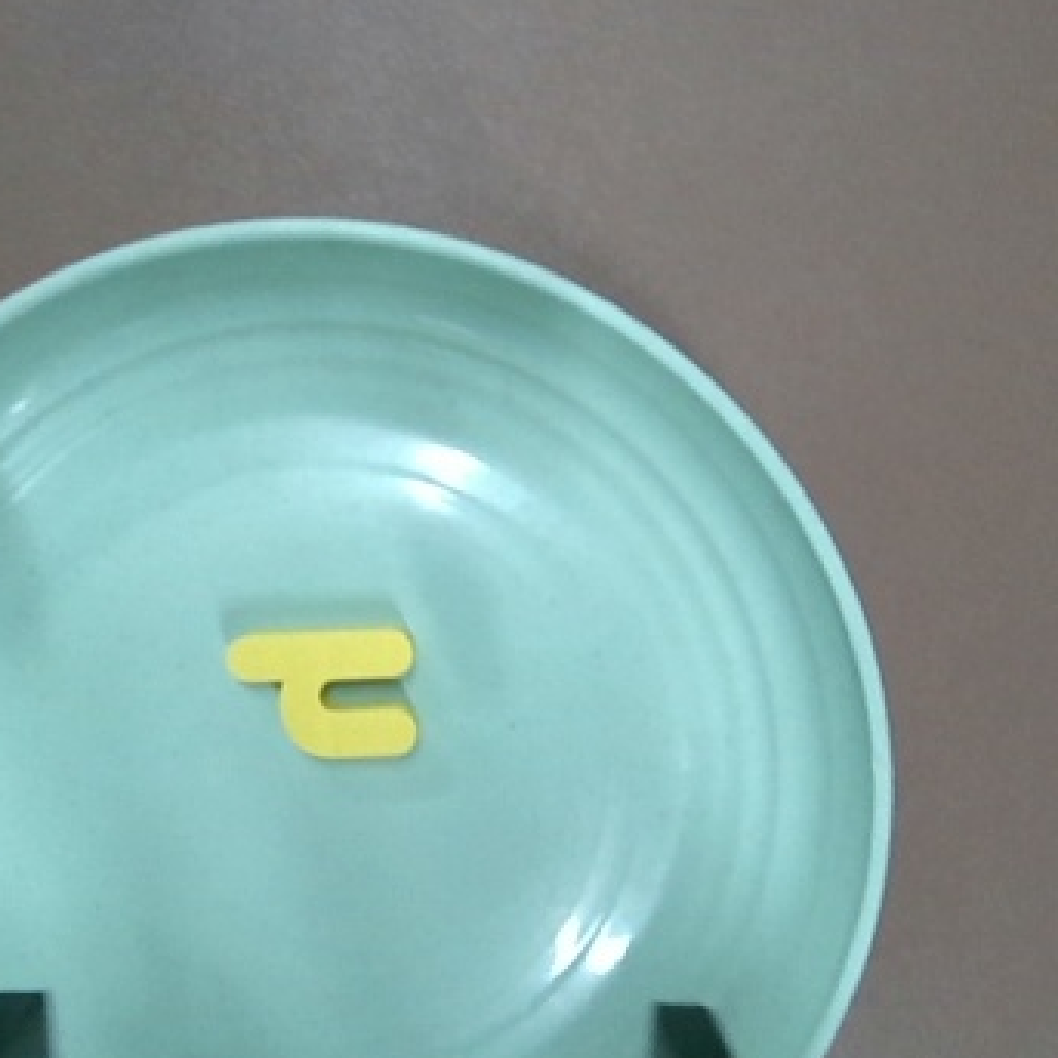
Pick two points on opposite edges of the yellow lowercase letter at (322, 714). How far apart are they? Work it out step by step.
Actual span ≈ 2.4 cm
Endpoints: (319, 631), (324, 761)
Apparent span = √((324 − 319)² + (761 − 631)²) = 130 px
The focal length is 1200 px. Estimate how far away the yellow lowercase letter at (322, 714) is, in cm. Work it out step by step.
Depth = focal length × actual span ÷ apparent span = 1200 × 2.4 ÷ 130 = 22.2 cm
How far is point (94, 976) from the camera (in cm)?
23.0
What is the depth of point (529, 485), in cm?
21.8
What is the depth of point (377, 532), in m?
0.221
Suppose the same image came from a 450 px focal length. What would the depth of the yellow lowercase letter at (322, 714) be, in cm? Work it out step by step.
Depth = focal length × actual span ÷ apparent span = 450 × 2.4 ÷ 130 = 8.3 cm
